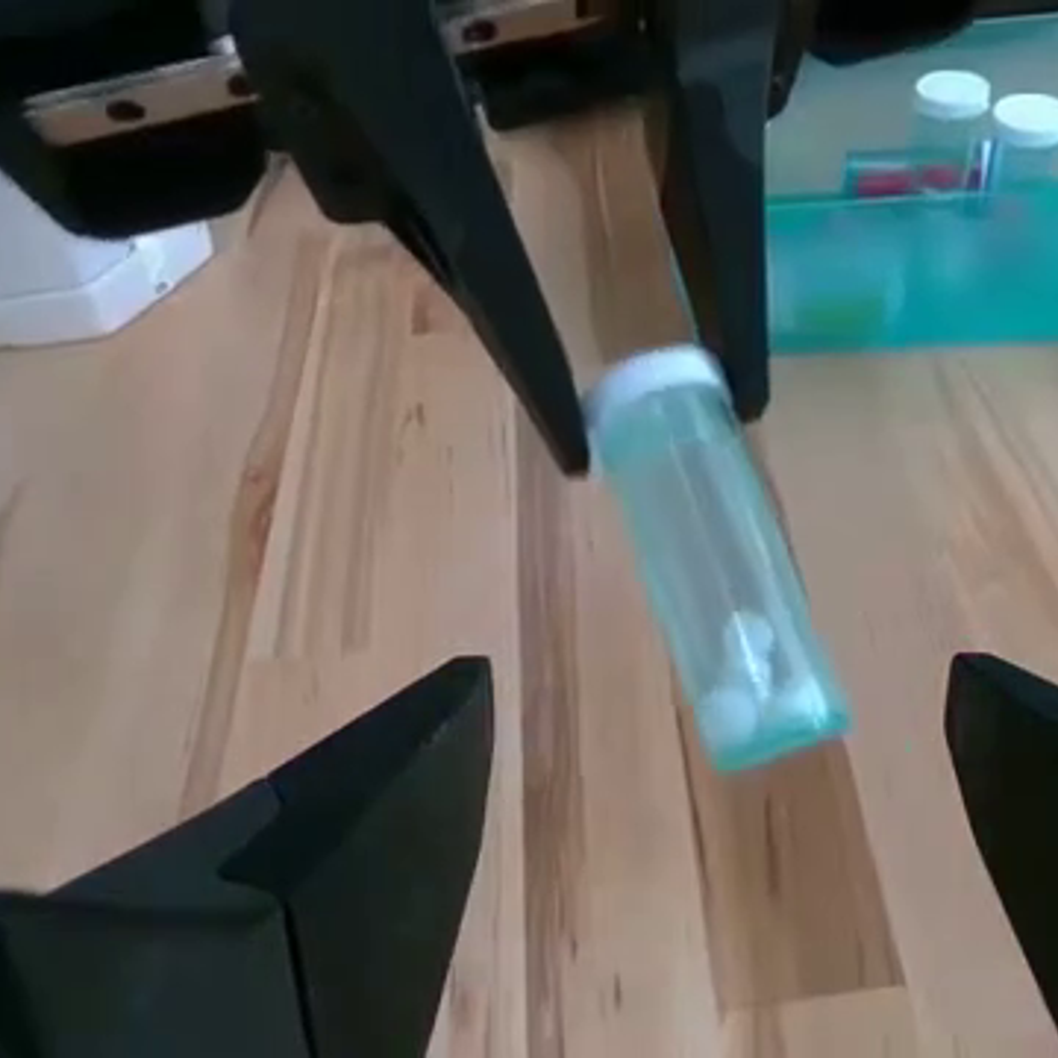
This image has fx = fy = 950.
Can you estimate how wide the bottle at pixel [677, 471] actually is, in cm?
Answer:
about 2.1 centimetres
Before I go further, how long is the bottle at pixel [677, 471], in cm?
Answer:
about 6.4 centimetres
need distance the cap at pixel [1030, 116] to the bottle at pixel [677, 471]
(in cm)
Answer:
about 25.5 centimetres
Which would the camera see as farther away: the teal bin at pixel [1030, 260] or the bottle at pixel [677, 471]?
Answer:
the teal bin
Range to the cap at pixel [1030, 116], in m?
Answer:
about 0.322 metres
